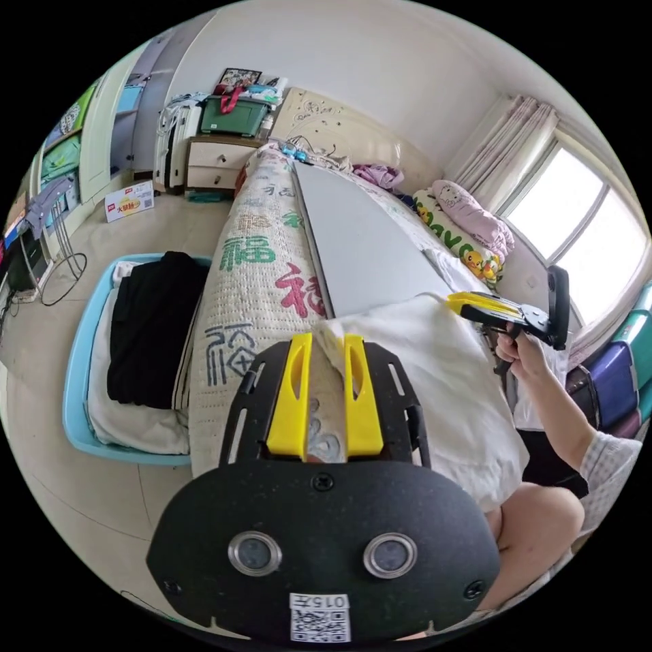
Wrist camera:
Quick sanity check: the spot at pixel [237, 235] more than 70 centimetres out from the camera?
nope
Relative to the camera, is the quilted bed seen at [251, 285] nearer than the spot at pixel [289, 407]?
nope
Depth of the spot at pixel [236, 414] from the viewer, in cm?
6.9 centimetres
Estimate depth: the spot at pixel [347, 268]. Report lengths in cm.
34.3 centimetres
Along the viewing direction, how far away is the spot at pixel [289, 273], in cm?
29.5 centimetres
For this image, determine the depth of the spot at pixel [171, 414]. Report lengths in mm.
300 millimetres
